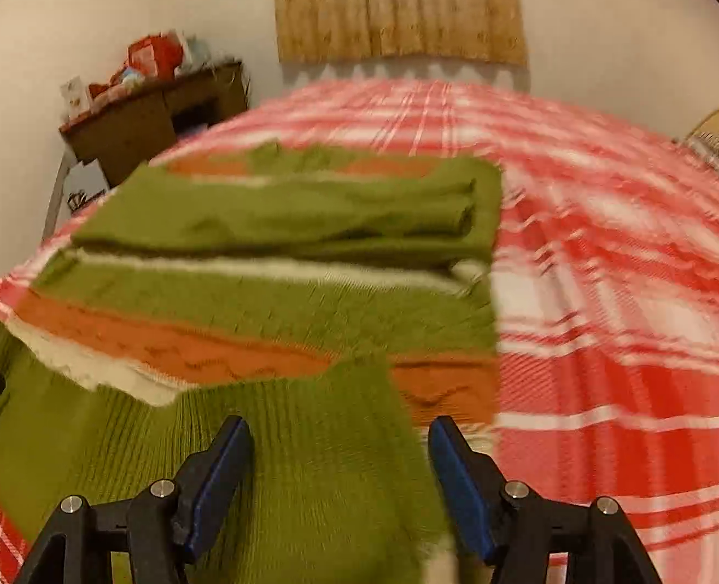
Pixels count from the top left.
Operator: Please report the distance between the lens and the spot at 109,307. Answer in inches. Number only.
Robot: 7.2
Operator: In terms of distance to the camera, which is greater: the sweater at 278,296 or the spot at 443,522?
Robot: sweater at 278,296
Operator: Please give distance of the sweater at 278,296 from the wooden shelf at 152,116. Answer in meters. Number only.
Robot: 1.760
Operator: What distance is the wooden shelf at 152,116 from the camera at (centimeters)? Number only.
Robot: 130.0
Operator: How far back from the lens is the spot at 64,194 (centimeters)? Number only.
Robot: 127.5
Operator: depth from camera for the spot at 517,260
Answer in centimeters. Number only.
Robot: 19.8
